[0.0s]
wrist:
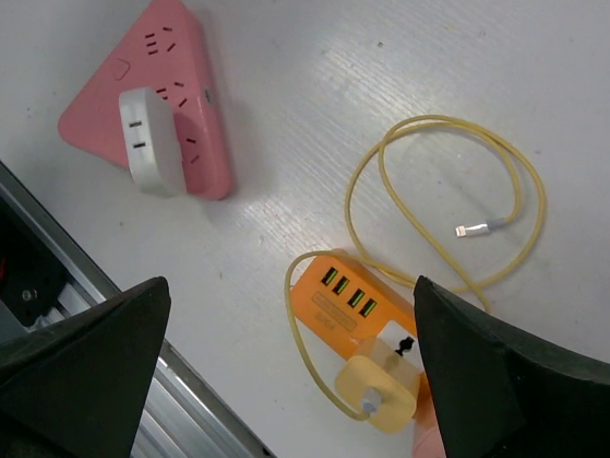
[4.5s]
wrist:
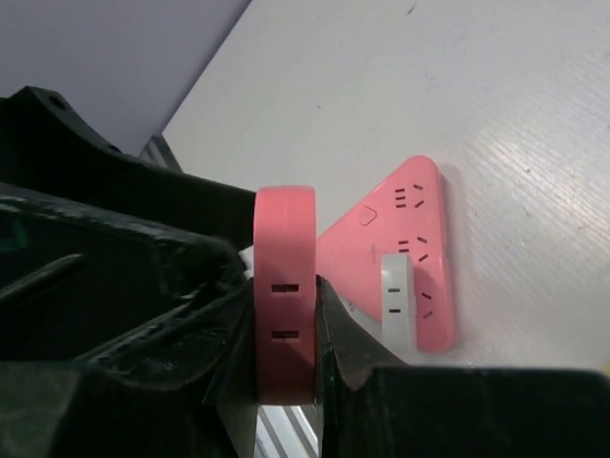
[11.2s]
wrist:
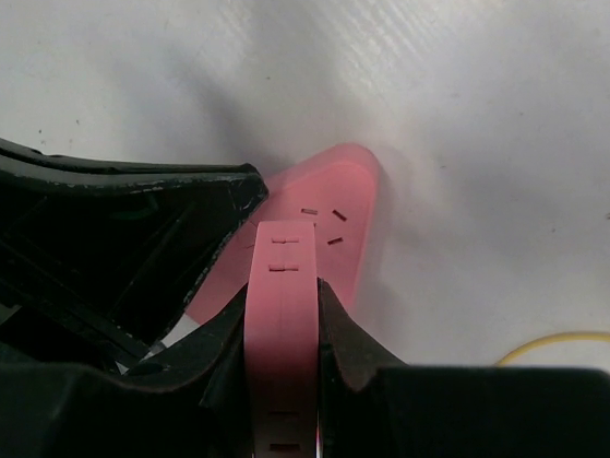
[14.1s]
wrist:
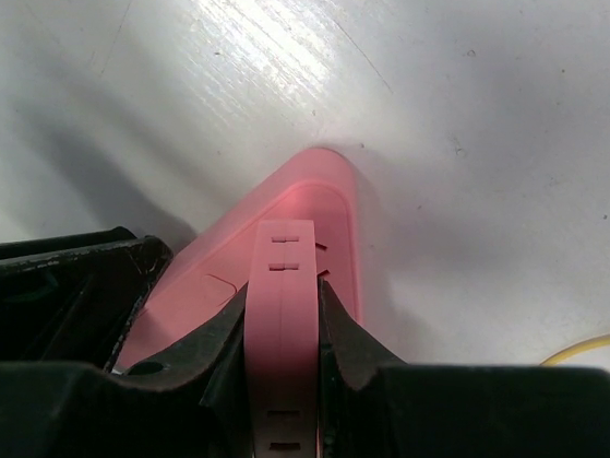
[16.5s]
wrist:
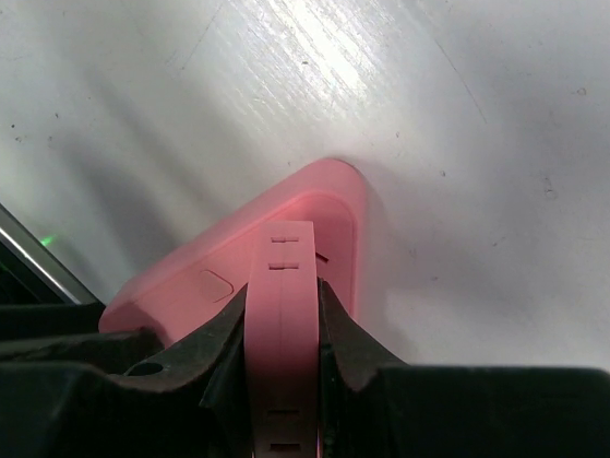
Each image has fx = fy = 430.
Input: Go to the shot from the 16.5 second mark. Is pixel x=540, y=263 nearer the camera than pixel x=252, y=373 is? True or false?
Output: false
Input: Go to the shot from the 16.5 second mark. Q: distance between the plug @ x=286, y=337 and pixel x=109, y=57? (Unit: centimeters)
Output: 15.5
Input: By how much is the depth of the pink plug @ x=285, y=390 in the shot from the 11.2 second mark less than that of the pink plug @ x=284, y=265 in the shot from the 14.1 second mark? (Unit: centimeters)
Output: 6.7
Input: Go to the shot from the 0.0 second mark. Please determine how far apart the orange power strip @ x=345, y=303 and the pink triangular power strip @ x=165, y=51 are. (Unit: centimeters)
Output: 22.0
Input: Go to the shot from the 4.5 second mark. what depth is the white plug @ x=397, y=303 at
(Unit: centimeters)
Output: 26.6
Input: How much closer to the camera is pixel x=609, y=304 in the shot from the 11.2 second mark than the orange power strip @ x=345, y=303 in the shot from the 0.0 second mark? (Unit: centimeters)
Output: 6.7
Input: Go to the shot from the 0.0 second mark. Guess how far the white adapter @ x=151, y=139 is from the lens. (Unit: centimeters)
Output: 25.1
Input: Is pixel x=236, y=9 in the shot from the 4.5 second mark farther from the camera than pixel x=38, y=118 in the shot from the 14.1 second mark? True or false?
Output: true
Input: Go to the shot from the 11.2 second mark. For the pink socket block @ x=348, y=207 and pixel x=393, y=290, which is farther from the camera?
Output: pixel x=393, y=290
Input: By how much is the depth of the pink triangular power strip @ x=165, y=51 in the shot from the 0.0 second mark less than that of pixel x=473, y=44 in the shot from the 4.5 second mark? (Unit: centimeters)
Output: 5.1
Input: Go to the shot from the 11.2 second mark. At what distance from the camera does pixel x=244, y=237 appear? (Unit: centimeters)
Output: 21.4
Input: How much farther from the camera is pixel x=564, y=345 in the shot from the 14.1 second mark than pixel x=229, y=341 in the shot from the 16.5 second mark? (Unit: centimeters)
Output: 10.0
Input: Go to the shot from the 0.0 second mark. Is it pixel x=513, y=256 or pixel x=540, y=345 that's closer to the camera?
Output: pixel x=540, y=345
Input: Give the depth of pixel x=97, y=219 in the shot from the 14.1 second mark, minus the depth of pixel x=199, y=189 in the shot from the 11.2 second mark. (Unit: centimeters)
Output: 6.4
